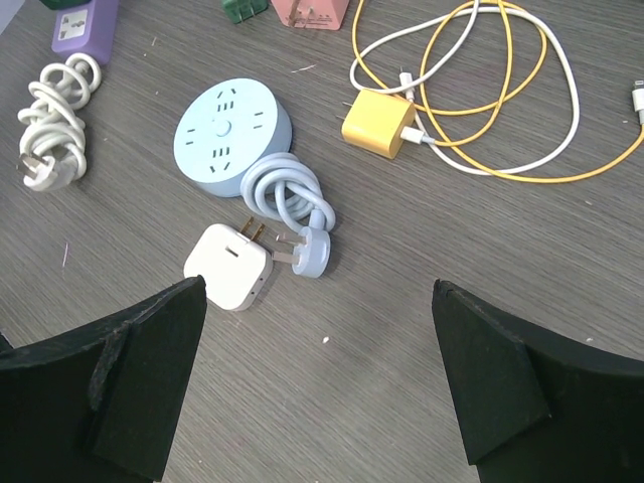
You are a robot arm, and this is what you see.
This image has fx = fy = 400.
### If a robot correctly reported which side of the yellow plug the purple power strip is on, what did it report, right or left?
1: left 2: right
1

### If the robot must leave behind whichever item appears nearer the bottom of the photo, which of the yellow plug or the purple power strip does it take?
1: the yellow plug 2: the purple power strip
2

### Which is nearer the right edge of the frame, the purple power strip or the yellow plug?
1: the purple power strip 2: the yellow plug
2

